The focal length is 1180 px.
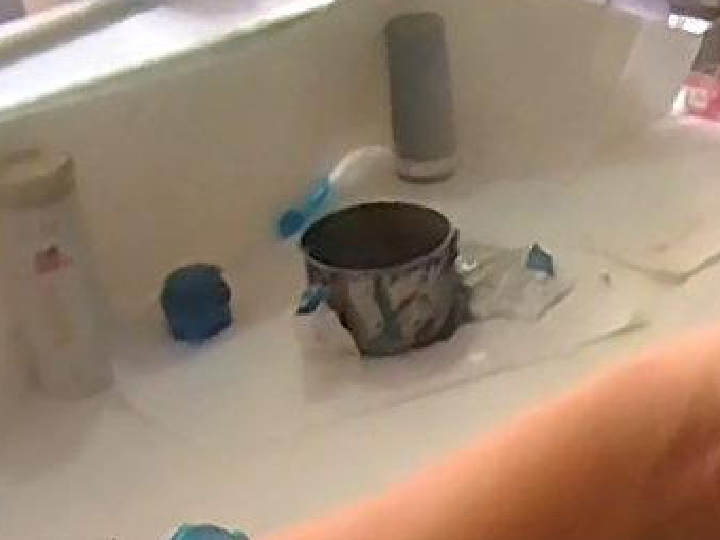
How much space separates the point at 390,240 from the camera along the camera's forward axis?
1065 millimetres

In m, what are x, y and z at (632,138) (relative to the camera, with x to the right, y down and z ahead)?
(0.322, -0.155, 1.379)

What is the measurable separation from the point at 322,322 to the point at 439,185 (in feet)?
1.369

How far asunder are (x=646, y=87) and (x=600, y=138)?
8.1 centimetres

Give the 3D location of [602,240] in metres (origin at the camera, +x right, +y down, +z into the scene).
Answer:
(0.242, -0.029, 1.167)

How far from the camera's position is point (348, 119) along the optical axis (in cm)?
132.3

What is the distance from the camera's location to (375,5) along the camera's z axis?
1.273 m

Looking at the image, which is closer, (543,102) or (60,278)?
(60,278)

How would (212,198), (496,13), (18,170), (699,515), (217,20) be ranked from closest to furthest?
1. (699,515)
2. (18,170)
3. (212,198)
4. (496,13)
5. (217,20)

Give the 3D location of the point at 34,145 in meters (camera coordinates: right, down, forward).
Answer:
(-0.278, -0.107, 1.031)

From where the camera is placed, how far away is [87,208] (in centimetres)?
106.7

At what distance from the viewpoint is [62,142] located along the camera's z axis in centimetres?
103.9

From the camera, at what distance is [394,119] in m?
1.382

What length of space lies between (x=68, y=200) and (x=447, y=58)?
49.6 cm

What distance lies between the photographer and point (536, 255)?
3.815ft

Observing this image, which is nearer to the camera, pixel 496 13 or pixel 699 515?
pixel 699 515

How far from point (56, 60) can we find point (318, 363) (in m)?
1.040

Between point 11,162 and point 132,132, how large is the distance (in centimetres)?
11.9

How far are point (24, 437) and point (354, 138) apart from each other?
1.694 feet

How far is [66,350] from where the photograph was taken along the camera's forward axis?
1.106 metres

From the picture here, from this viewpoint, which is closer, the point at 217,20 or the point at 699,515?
the point at 699,515

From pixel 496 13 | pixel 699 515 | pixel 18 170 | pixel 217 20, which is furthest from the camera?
pixel 217 20

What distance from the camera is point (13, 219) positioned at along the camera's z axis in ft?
3.424
